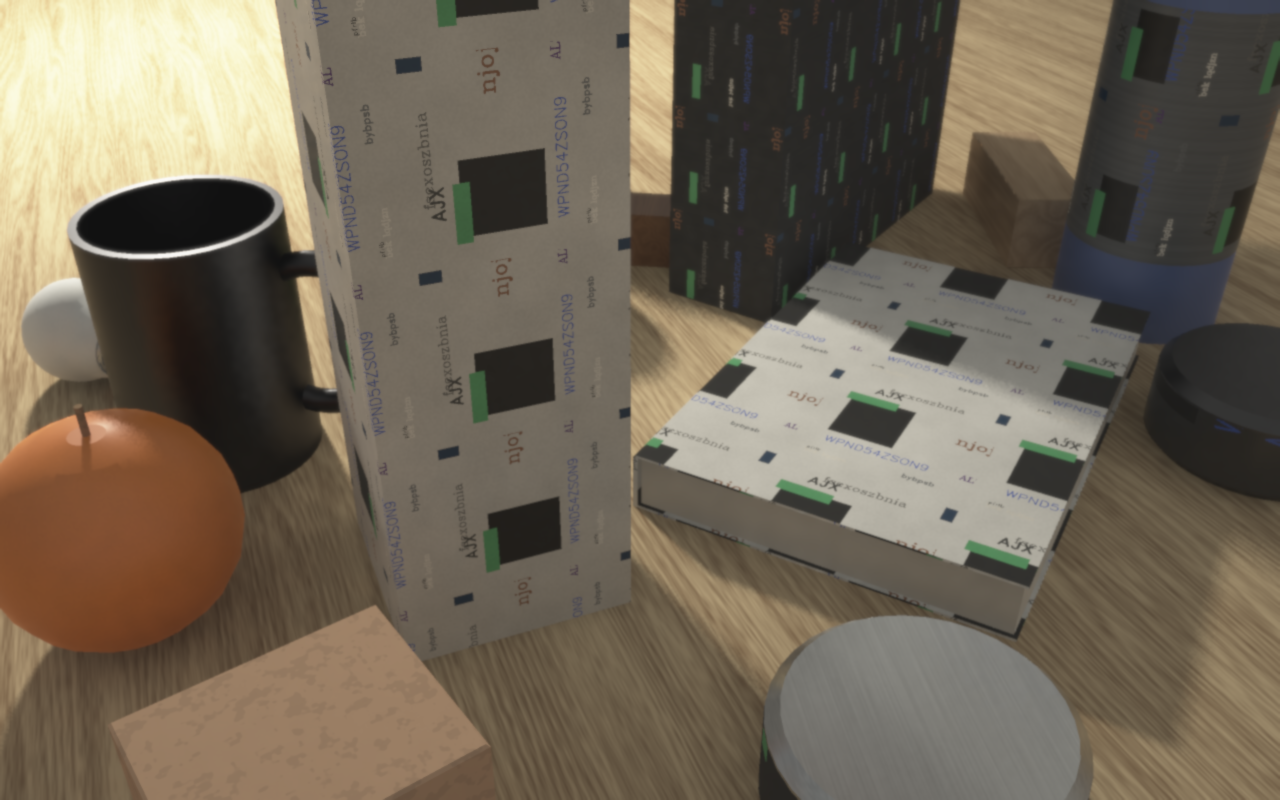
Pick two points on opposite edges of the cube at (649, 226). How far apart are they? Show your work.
Actual span ≈ 3.8 cm
Opposite edges: (649, 266), (650, 193)
Span in pixels = √((650 − 649)² + (266 − 193)²) = 73 px
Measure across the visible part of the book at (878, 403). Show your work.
Actual span ≈ 14.6 cm
Opposite edges: (736, 353), (1086, 478)
Span in pixels = √((1086 − 736)² + (478 − 353)²) = 372 px
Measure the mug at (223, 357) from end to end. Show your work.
Actual span ≈ 12.3 cm
Opposite edges: (172, 177), (260, 487)
Span in pixels = √((260 − 172)² + (487 − 177)²) = 322 px
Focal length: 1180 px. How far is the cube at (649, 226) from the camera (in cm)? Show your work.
Depth = focal length × actual span / span in pixels = 1180 × 3.8 / 73 = 61.4 cm
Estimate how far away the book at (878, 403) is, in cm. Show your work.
Depth = focal length × actual span / span in pixels = 1180 × 14.6 / 372 = 46.3 cm
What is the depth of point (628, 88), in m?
0.30
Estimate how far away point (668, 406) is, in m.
0.50
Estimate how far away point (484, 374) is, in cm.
32.9
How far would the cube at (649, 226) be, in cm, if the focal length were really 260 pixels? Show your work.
Depth = focal length × actual span / span in pixels = 260 × 3.8 / 73 = 13.5 cm
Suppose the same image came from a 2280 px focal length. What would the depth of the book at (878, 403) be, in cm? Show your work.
Depth = focal length × actual span / span in pixels = 2280 × 14.6 / 372 = 89.5 cm
